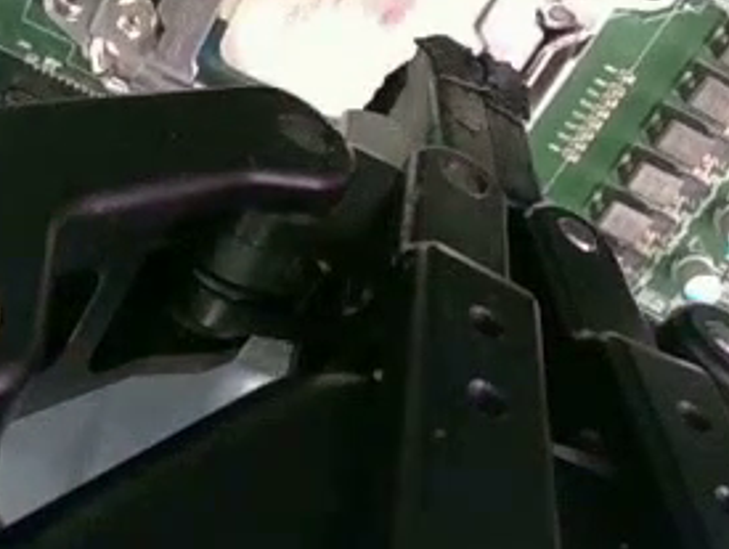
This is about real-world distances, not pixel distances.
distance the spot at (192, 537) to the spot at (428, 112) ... 8.1 cm
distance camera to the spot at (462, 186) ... 12.2 cm
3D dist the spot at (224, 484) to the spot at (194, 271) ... 3.7 cm
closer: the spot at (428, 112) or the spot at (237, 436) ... The spot at (237, 436)
